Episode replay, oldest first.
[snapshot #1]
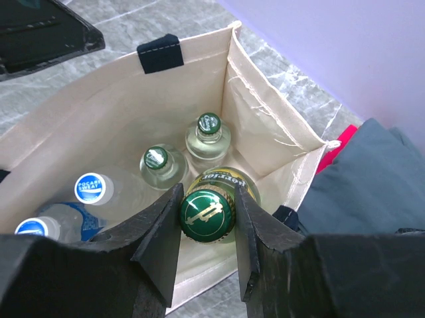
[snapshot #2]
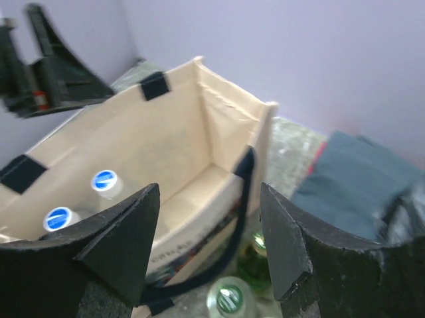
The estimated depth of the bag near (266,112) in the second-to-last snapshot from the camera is 25 cm.
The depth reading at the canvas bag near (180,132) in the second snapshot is 43 cm.
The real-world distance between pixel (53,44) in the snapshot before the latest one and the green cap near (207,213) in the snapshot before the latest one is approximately 16 cm.
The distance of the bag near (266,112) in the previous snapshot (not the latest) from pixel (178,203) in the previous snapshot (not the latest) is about 16 cm.
